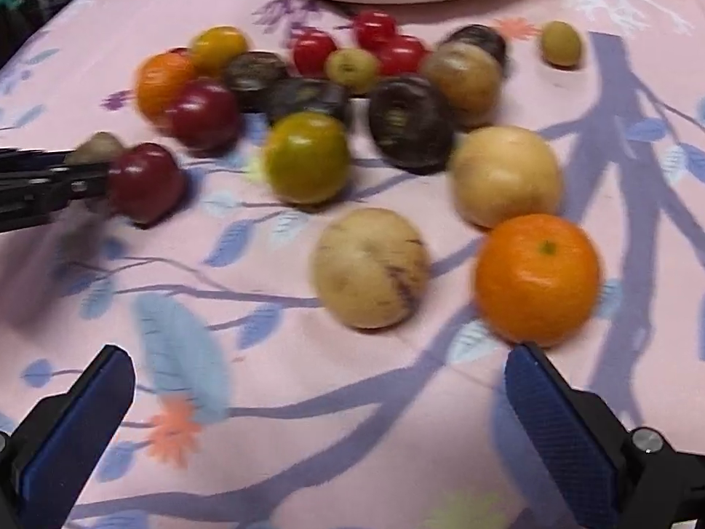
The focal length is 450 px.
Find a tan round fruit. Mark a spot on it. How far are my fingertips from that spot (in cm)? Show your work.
Where the fingertips would meet: pixel (325, 343), depth ≈ 12.9 cm
Tan round fruit: pixel (369, 261), depth ≈ 13.8 cm
Ahead = object depth - fingertip depth = 13.8 - 12.9 = 0.9 cm
Right of the fingertips ≈ 1.4 cm
Down from the fingertips ≈ -2.4 cm
Straight-line distance = √(ahead² + right² + down²) = √(0.9² + 1.4² + (-2.4)²) = 2.9 cm
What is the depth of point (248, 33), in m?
0.32
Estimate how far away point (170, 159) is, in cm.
20.7
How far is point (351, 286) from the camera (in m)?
0.14
